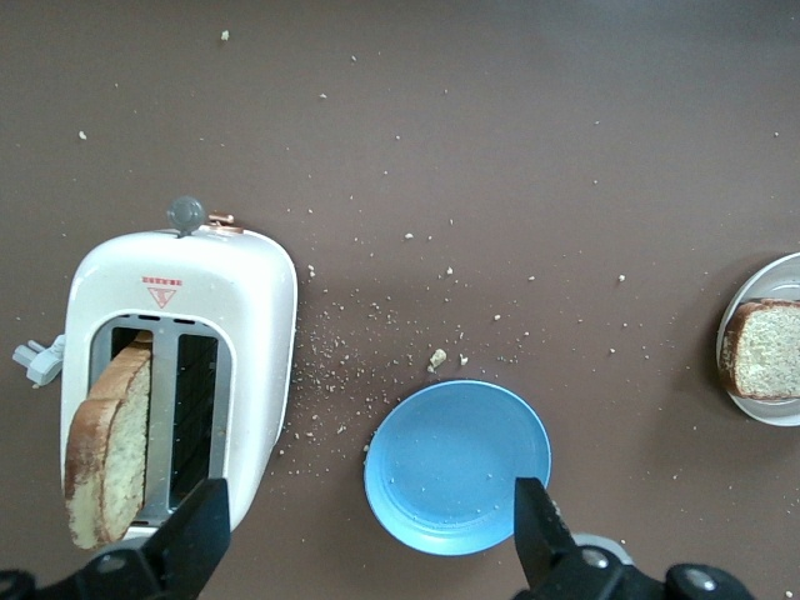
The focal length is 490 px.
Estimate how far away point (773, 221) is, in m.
0.520
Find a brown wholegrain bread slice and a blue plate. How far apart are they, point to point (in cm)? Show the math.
Brown wholegrain bread slice: at (106, 444), depth ≈ 25.5 cm
Blue plate: at (448, 455), depth ≈ 51.9 cm
Difference across the image ≈ 22.3 cm
Depth difference = 51.9 - 25.5 = 26.4 cm
Total distance = √(difference across the image² + depth difference²) = √(22.3² + 26.4²) = 34.6 cm
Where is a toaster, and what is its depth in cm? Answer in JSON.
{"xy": [206, 284], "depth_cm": 30.6}
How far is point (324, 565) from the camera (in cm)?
53.1
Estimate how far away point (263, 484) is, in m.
0.506
